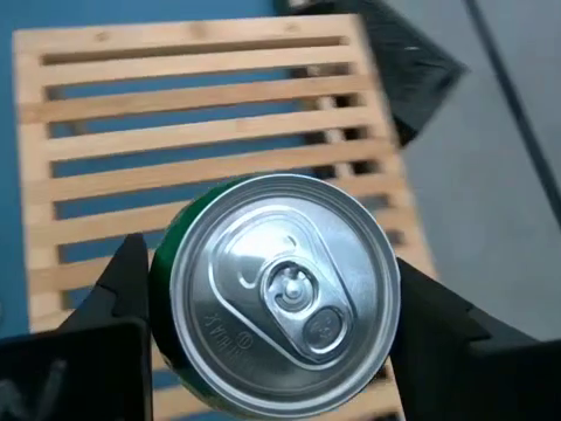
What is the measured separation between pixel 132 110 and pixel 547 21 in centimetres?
233.6

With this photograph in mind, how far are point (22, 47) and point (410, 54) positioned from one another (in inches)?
33.27

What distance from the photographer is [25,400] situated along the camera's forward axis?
0.045m

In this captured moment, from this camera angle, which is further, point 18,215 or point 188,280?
point 18,215

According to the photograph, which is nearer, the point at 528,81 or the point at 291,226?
the point at 291,226

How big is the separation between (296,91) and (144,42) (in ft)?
0.376

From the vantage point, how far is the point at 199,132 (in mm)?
257

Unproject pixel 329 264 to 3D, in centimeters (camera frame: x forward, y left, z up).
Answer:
(9.2, -1.1, -1.3)

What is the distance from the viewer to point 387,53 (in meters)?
0.888

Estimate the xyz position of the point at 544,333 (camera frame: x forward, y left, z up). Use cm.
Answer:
(134.8, -91.1, -42.8)

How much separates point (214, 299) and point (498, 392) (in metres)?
0.056

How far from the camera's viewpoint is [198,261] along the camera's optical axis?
85 mm

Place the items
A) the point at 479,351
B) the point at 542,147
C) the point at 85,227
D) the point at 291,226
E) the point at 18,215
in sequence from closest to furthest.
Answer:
the point at 479,351 < the point at 291,226 < the point at 85,227 < the point at 18,215 < the point at 542,147

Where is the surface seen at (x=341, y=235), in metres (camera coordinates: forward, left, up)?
(0.094, -0.015, -0.006)

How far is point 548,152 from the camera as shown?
1639 millimetres

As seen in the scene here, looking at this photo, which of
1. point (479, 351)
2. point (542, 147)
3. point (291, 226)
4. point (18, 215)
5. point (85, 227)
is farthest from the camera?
point (542, 147)

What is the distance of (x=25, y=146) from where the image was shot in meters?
0.229

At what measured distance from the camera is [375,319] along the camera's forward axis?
9.1 cm

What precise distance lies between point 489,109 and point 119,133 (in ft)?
5.777

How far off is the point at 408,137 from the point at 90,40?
75.7 centimetres

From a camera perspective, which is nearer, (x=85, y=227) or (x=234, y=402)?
(x=234, y=402)

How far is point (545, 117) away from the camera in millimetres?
1706

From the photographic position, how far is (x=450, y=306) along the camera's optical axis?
0.271ft
